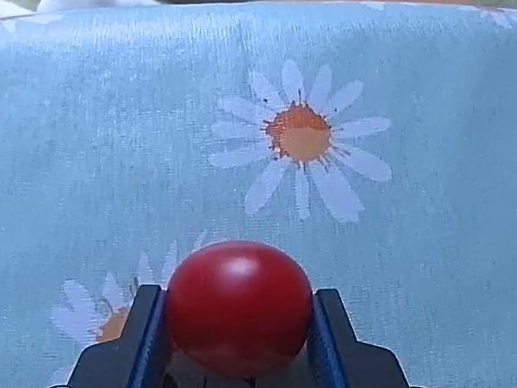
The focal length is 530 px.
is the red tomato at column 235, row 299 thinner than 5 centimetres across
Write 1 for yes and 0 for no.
1
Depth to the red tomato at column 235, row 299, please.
Relative to the camera, the red tomato at column 235, row 299 sits at a depth of 107 millimetres.
